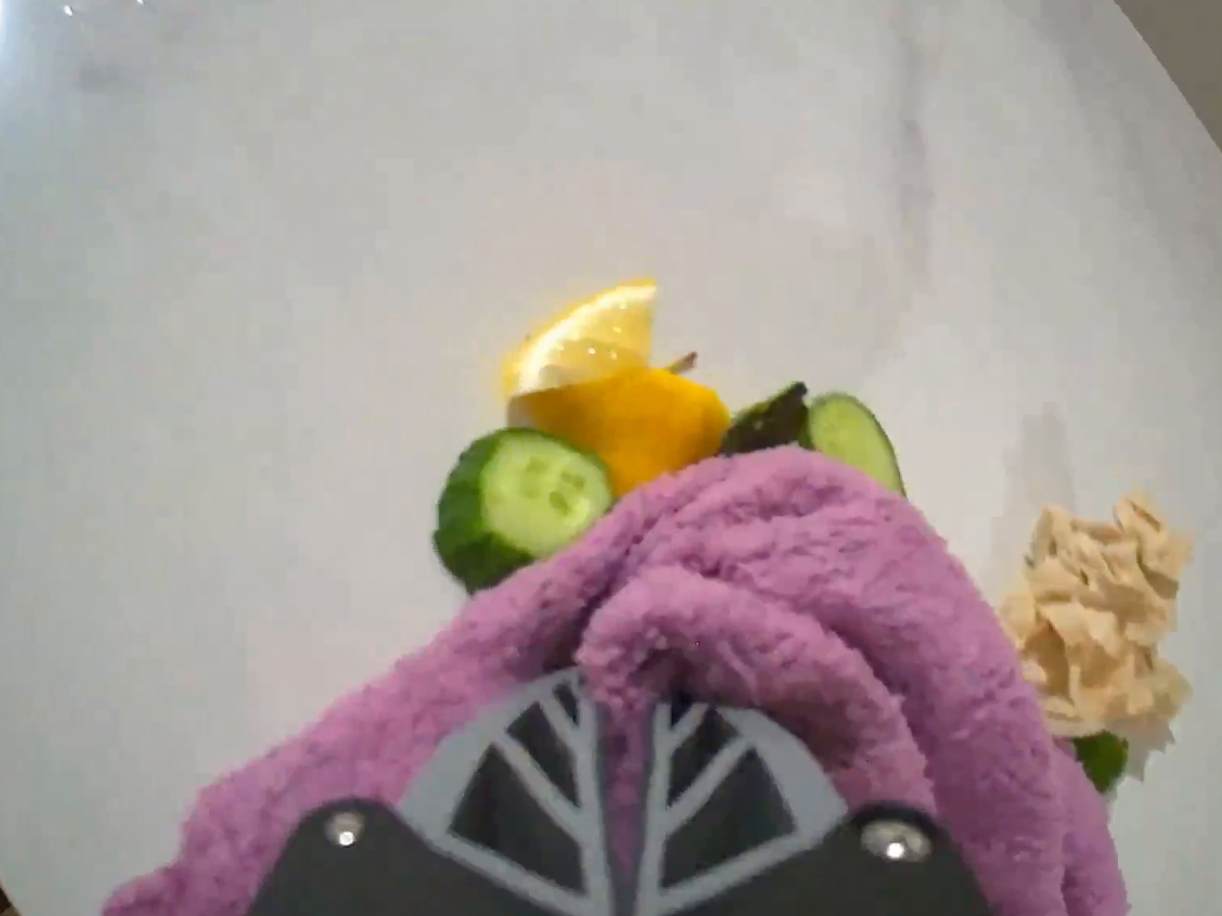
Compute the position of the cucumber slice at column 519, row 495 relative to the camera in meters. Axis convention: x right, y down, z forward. (-0.017, 0.006, 0.114)
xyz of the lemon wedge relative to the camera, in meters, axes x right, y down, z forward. (-0.005, -0.019, 0.122)
